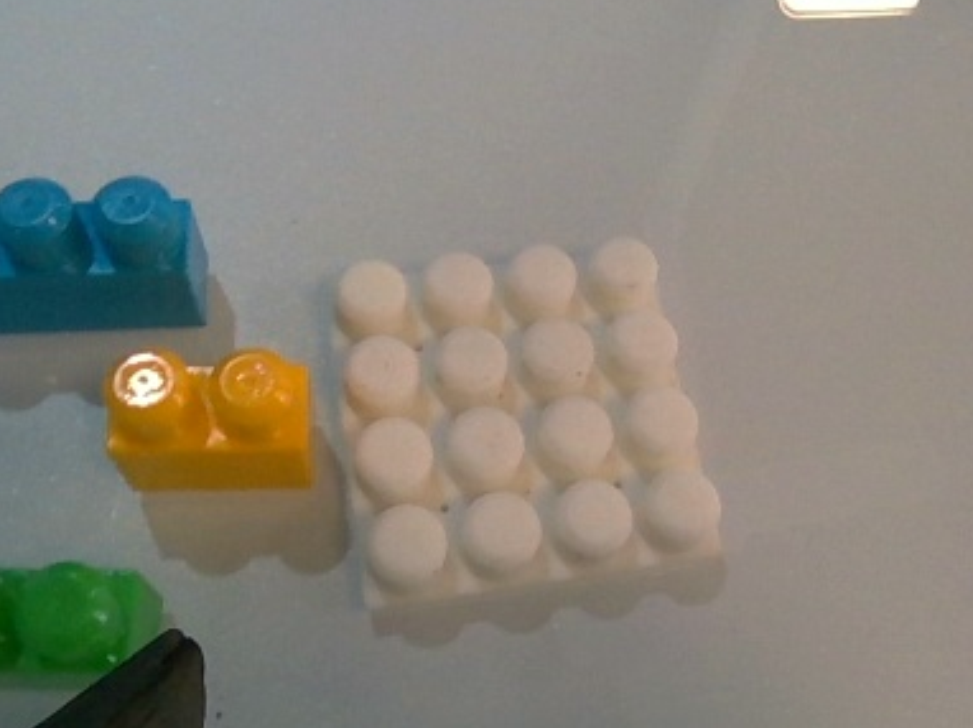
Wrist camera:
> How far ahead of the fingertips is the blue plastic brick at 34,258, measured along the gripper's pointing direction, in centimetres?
Estimated 24.3 cm.
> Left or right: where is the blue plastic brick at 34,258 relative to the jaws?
That's left.
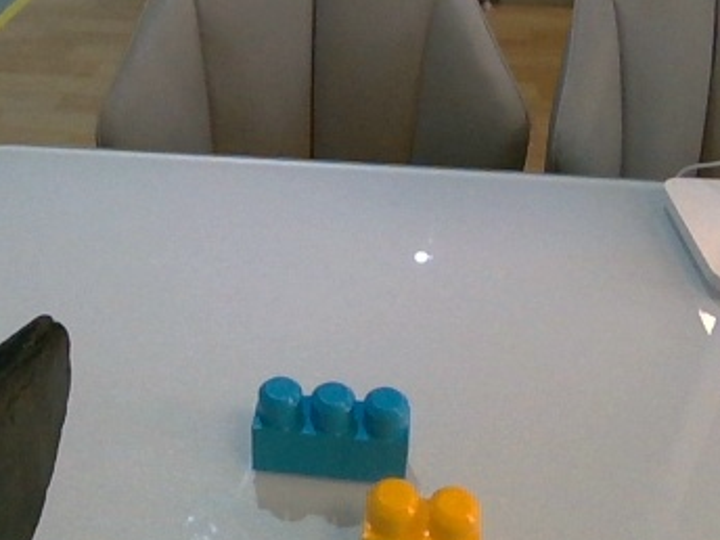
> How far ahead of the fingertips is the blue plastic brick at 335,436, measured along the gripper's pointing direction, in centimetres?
Estimated 27.3 cm.
